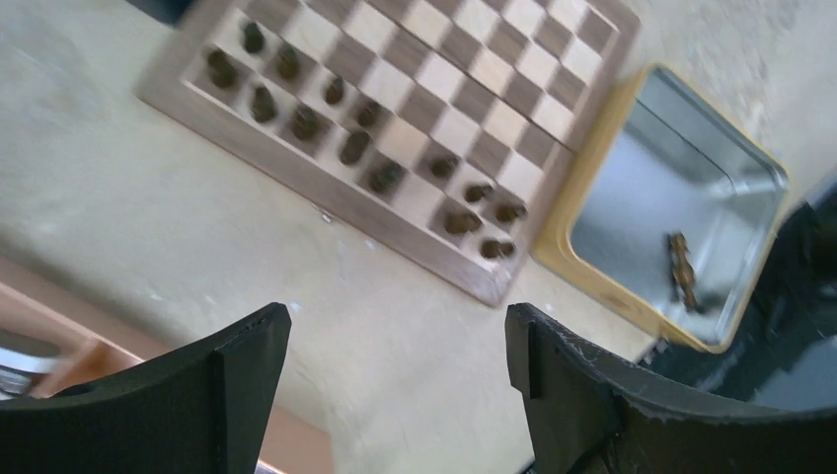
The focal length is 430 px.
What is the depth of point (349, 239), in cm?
32.1
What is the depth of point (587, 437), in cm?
8.2
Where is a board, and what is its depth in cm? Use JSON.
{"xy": [484, 73], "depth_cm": 32.7}
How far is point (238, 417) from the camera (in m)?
0.106
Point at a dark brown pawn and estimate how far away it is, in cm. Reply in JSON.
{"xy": [358, 140], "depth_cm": 29.6}
